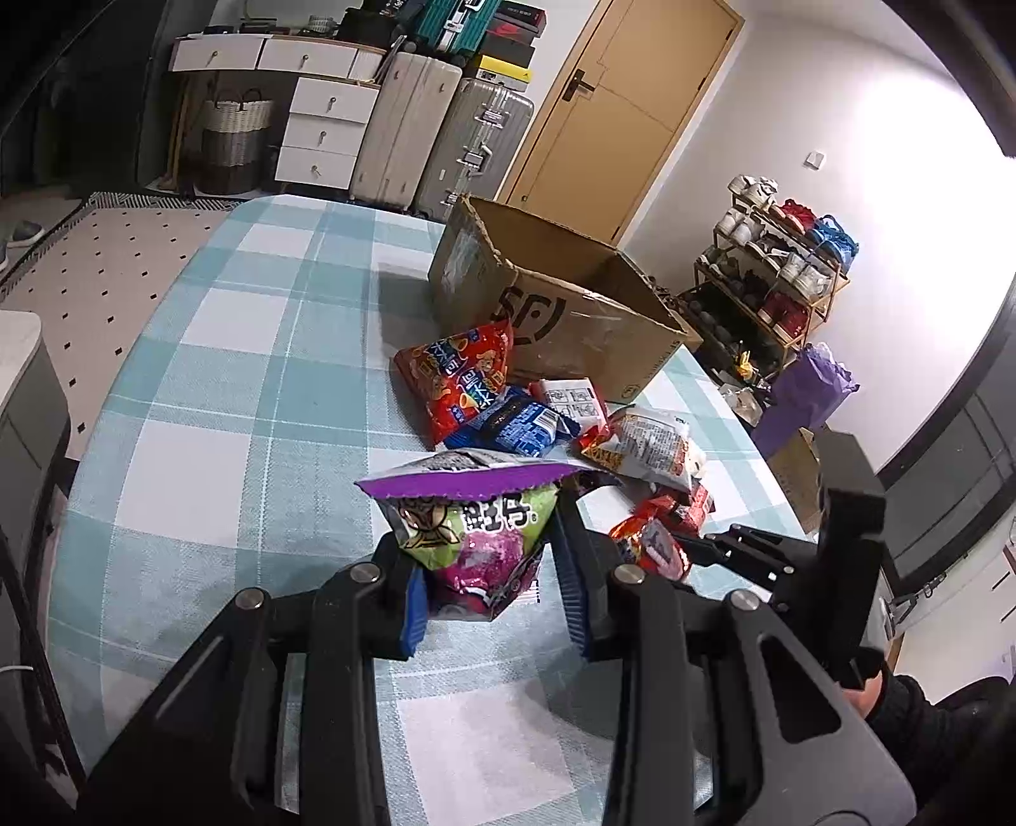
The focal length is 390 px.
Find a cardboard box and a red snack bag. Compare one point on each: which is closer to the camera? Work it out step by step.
Cardboard box: at (583, 311), depth ≈ 34.2 cm
Red snack bag: at (456, 374), depth ≈ 30.2 cm
Comparison: 30.2 < 34.2
Answer: red snack bag
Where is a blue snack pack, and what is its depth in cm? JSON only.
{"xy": [520, 426], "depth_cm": 31.2}
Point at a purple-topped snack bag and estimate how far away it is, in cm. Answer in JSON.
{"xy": [467, 511], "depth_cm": 9.4}
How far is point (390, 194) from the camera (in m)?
1.784
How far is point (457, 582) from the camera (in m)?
0.087
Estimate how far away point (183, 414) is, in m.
0.215
